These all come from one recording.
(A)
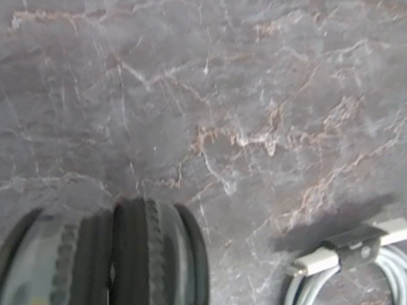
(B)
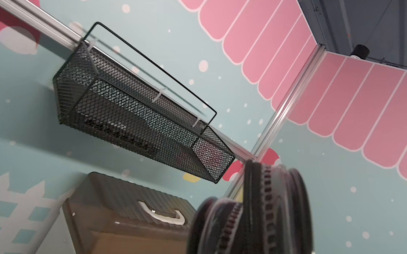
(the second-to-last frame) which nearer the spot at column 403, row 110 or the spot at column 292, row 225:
the spot at column 292, row 225
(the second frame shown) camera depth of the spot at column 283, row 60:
86.9 cm
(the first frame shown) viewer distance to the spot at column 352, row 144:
17.8 cm
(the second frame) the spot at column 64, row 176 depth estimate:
58.6 cm
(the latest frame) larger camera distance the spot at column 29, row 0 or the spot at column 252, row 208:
the spot at column 29, row 0
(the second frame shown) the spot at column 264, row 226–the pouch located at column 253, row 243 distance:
0.5 cm
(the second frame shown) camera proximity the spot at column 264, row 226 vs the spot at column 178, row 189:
the spot at column 264, row 226
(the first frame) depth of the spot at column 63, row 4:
13.4 cm
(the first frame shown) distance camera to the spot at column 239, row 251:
15.2 cm
